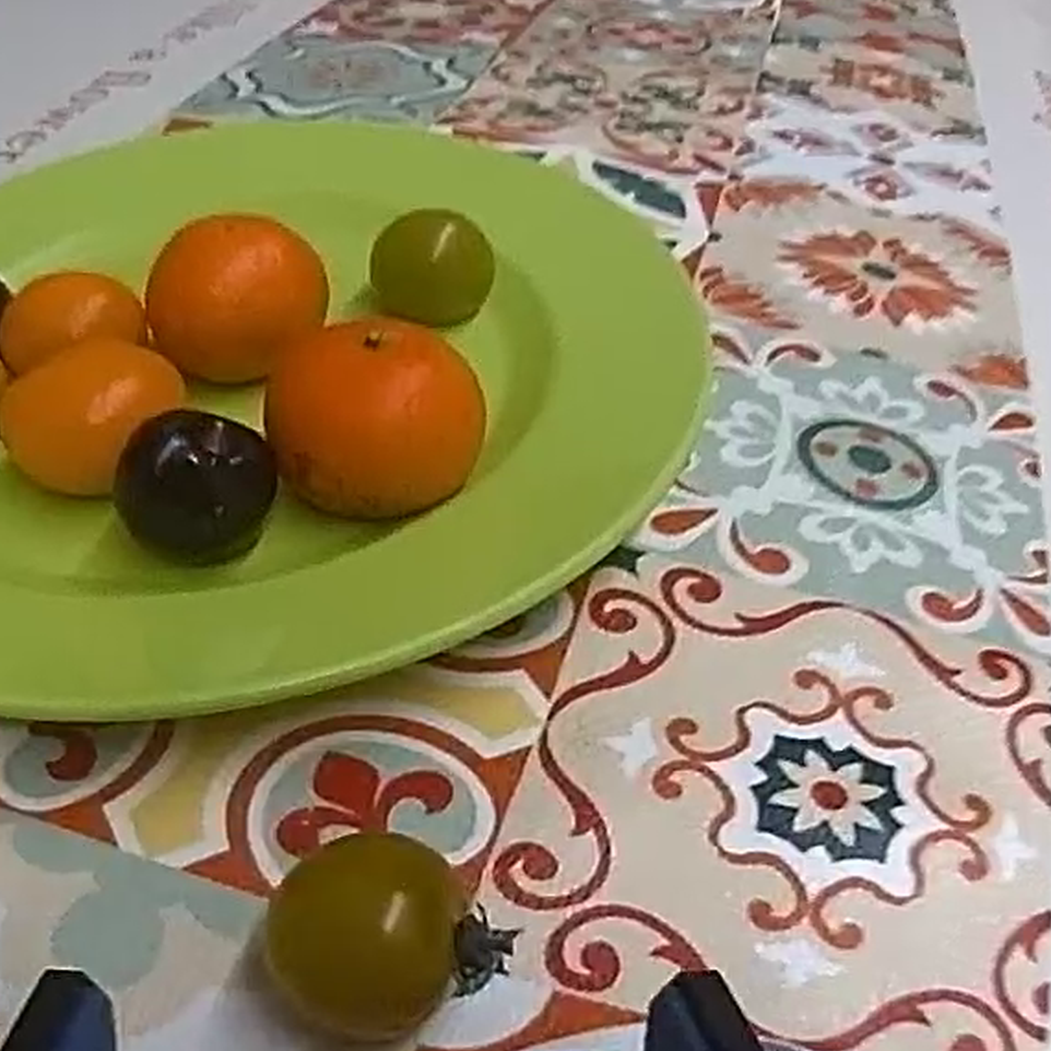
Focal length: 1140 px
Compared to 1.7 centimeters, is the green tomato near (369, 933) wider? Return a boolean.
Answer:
True
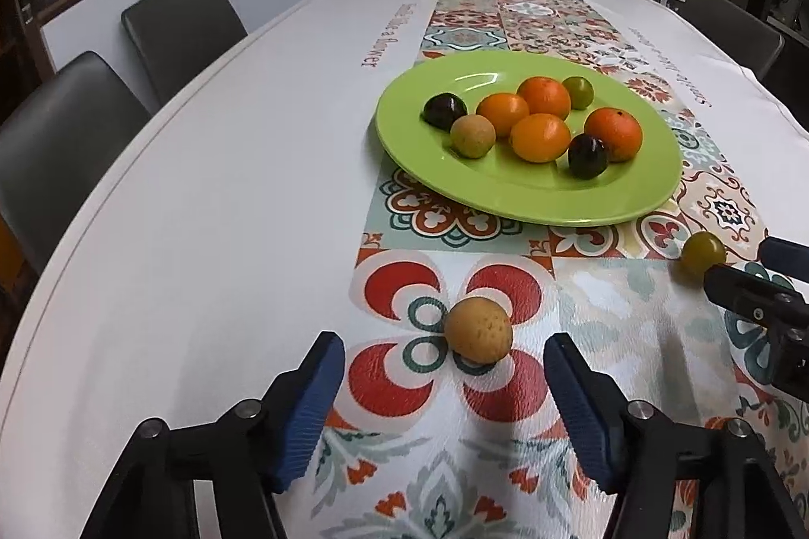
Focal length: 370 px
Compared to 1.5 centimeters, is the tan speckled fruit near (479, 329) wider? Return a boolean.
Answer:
True
